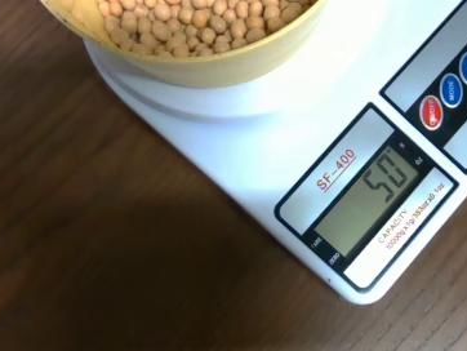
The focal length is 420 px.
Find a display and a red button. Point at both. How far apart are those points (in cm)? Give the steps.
Display: pixel (370, 198), depth ≈ 18.0 cm
Red button: pixel (431, 105), depth ≈ 18.9 cm
Offset in the image plane ≈ 5.2 cm
Depth offset = 18.9 - 18.0 = 0.9 cm
Distance = √(offset in the image plane² + depth offset²) = √(5.2² + 0.9²) = 5.3 cm
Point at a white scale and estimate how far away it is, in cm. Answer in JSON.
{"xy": [350, 143], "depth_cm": 18.2}
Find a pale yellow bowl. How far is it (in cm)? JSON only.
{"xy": [230, 69], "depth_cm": 14.8}
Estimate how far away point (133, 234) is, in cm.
19.0
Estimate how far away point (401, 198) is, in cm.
18.2
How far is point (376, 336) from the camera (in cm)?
18.5
